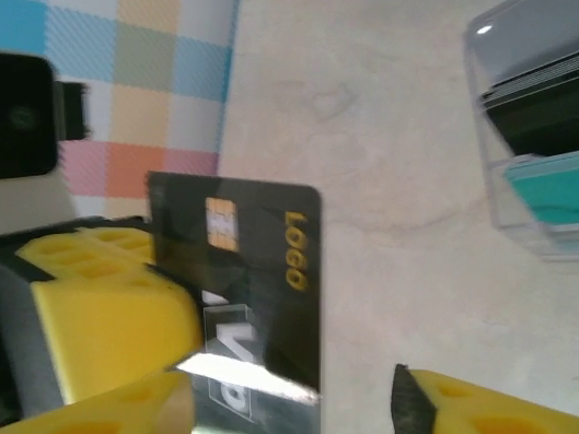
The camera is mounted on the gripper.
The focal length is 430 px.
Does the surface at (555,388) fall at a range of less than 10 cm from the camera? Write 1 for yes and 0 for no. 0
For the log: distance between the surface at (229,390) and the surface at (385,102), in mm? Estimated: 311 mm.
